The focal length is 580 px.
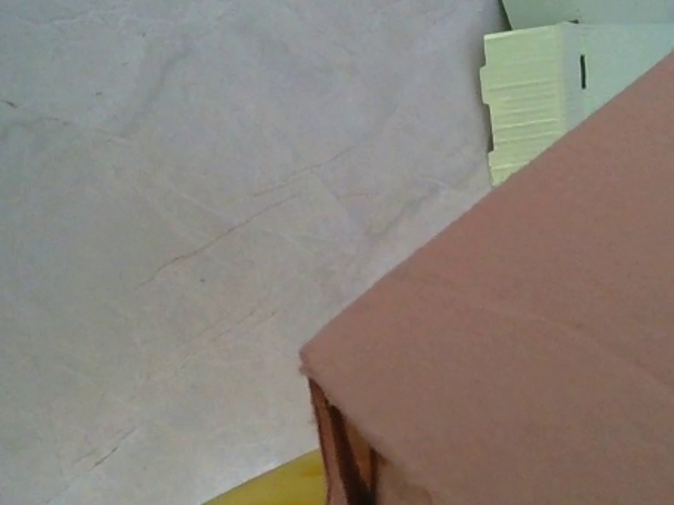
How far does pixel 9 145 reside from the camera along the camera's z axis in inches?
6.74

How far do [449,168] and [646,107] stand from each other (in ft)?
0.777

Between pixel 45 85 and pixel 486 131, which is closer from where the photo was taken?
pixel 45 85

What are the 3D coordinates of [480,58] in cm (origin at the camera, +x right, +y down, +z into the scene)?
(7.8, -10.5, 31.1)

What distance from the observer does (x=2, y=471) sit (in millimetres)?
171

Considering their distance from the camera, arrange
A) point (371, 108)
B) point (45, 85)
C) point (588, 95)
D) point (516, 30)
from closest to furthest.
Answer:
point (45, 85) → point (371, 108) → point (516, 30) → point (588, 95)

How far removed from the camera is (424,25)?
28.1cm

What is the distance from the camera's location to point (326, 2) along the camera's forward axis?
0.243 metres

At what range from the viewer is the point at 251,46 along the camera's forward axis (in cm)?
22.0

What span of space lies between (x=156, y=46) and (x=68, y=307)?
89 mm

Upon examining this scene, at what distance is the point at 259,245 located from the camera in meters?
0.224

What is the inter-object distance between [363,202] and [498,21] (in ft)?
0.484

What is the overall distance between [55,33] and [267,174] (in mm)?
82

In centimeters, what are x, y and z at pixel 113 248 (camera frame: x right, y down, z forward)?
(-7.1, -0.1, 19.0)

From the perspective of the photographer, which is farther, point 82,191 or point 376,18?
point 376,18

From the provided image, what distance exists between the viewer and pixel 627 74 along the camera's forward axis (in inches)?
14.56

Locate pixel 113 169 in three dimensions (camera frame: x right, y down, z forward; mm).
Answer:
(-70, -26, 190)

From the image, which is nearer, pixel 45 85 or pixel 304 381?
pixel 45 85

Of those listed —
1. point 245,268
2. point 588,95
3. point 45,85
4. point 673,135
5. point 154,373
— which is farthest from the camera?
point 588,95

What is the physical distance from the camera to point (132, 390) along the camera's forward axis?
19.4cm

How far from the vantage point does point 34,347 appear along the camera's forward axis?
176 mm

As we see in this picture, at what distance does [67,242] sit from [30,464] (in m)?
0.066

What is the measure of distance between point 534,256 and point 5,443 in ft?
0.563
